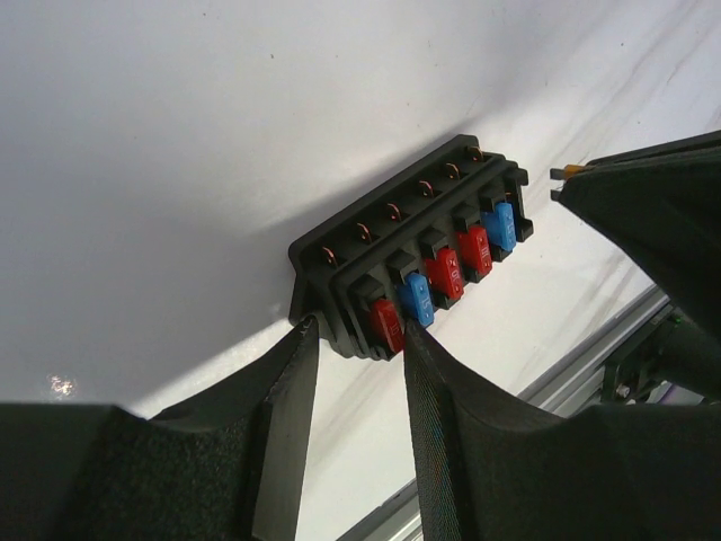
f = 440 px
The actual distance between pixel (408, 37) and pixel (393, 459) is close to 0.192 metres.
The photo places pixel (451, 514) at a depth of 0.069 metres.
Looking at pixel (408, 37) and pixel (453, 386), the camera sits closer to pixel (453, 386).
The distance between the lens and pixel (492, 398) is 0.083 metres.
